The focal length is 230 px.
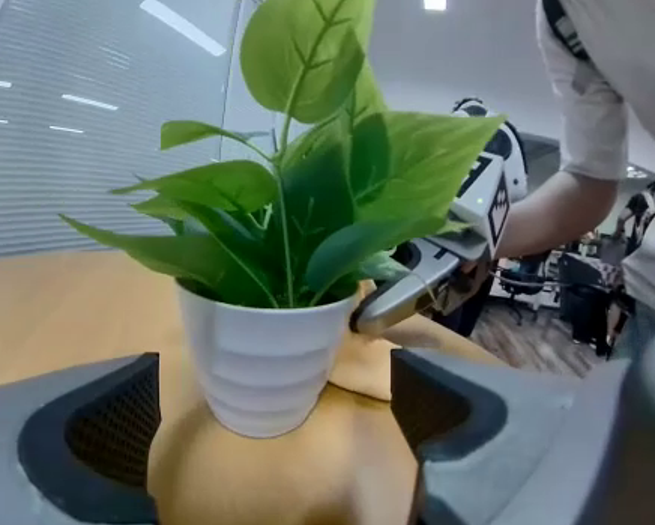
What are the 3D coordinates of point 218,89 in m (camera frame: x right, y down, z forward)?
(-0.533, -0.907, 0.897)

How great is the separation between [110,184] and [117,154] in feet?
0.378

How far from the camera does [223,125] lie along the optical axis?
986mm

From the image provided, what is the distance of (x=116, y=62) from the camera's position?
1.317ft

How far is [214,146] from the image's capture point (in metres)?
0.970

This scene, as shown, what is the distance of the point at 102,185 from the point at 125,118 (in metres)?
0.270

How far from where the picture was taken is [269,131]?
4.543ft

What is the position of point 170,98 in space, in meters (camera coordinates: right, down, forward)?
(-0.633, -0.694, 0.665)

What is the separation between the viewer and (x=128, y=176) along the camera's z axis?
0.594 metres

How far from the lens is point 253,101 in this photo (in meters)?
1.168

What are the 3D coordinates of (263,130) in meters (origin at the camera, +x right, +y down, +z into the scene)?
(-0.403, -0.891, 1.330)

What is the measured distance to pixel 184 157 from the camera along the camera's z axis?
81.3 cm

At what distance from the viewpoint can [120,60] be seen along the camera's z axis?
41.3 centimetres

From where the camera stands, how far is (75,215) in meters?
0.442
